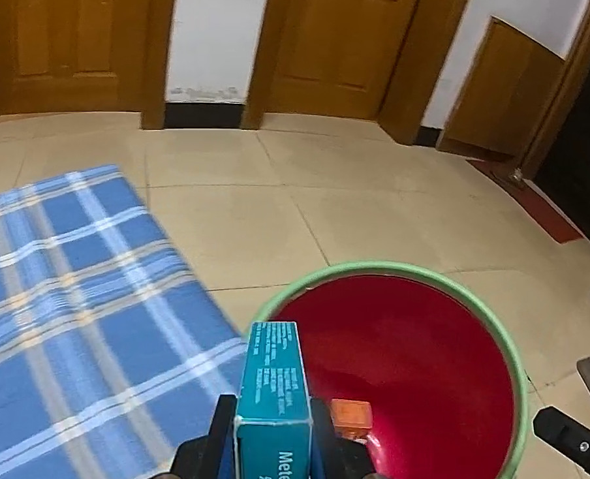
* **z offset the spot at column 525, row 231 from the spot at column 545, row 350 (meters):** 0.65
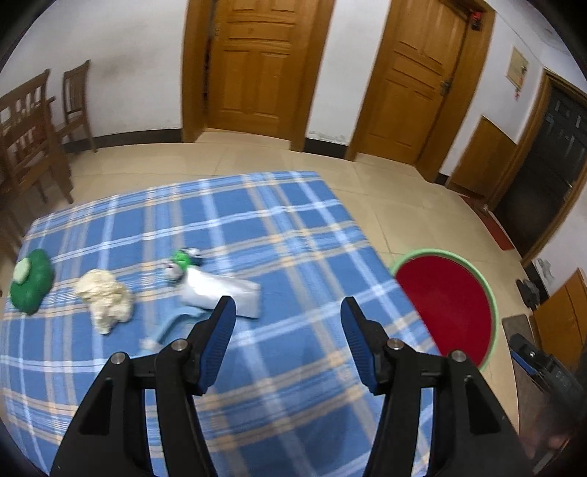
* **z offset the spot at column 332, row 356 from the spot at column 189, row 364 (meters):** 0.12
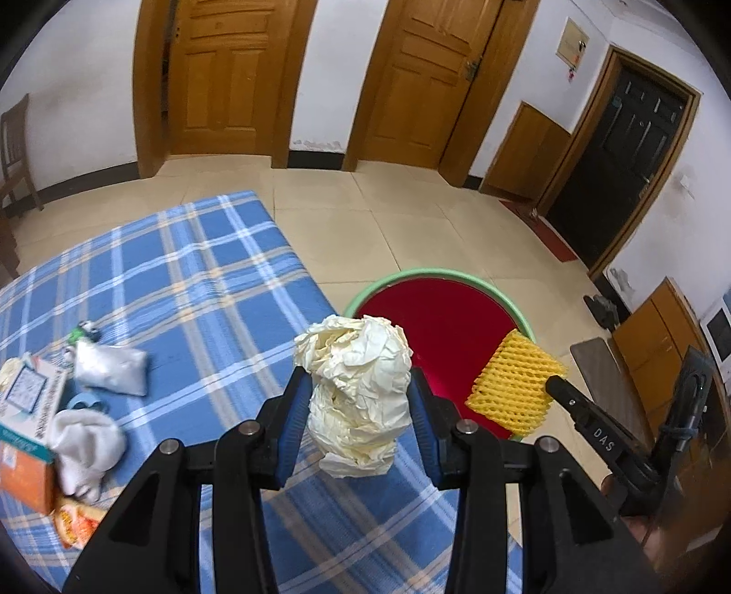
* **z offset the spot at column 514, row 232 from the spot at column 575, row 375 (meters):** 0.75
